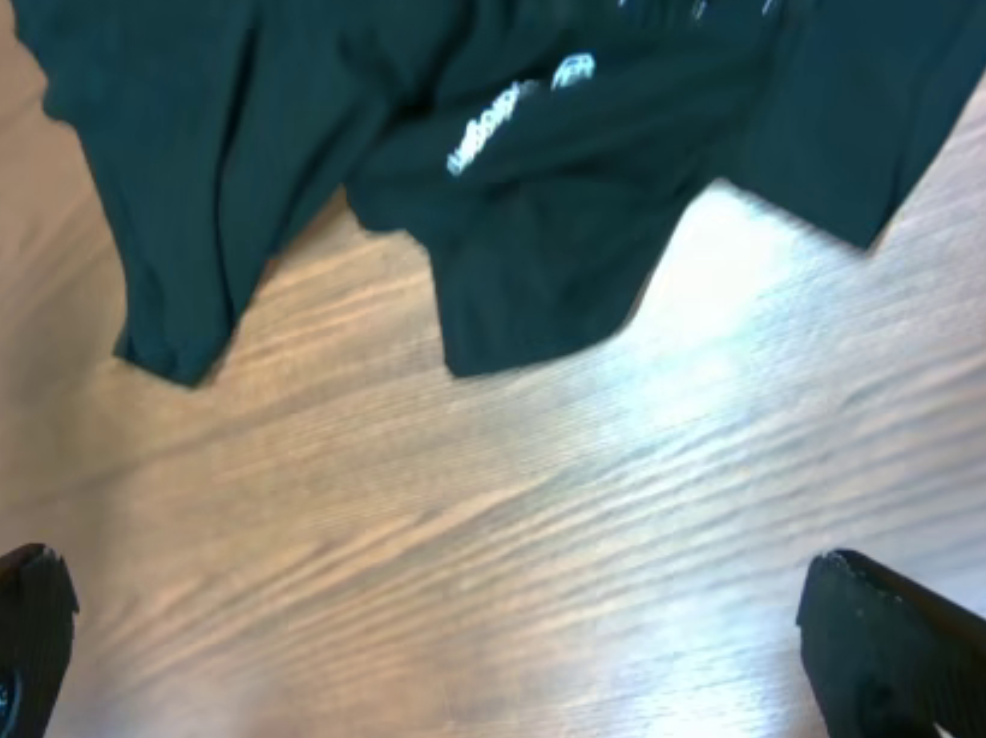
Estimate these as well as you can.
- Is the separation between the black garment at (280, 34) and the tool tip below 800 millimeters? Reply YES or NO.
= YES
